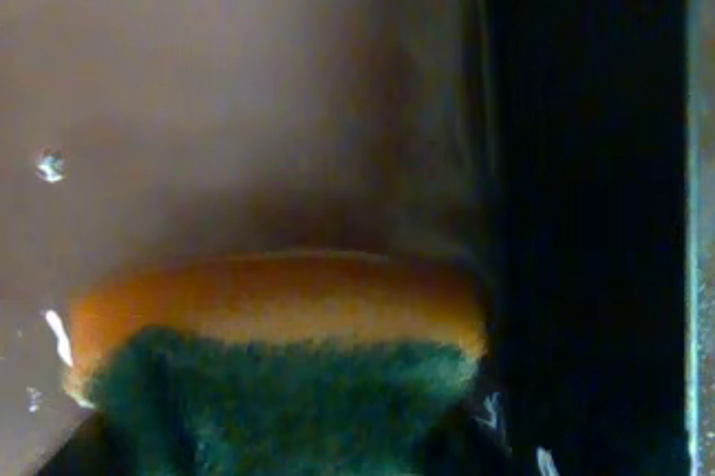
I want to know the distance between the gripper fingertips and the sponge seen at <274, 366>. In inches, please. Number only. 0.7
